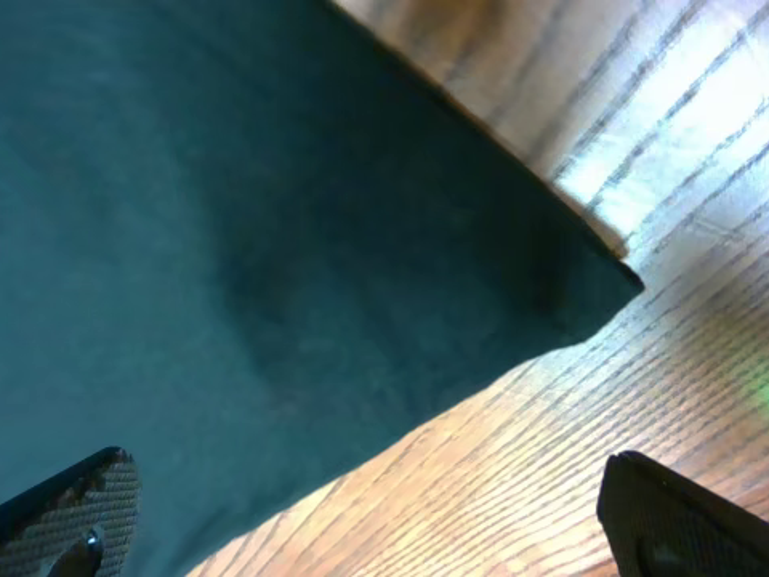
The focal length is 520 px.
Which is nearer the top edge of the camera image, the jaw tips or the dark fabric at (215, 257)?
the dark fabric at (215, 257)
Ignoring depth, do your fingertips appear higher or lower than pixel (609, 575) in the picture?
higher
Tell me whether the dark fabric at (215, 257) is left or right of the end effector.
left
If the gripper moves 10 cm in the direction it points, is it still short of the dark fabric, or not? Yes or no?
no
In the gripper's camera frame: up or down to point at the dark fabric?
up
